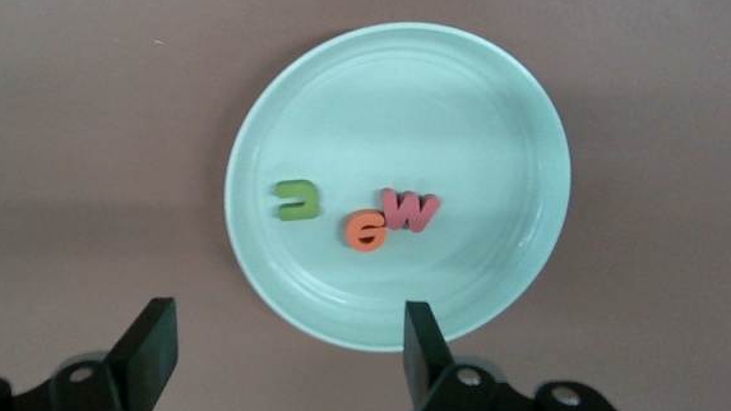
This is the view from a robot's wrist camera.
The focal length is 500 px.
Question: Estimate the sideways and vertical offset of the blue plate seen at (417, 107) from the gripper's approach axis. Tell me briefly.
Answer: It's 2.6 inches right and 2.5 inches up.

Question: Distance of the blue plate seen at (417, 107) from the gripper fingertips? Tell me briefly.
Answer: I'd put it at 6.4 inches.

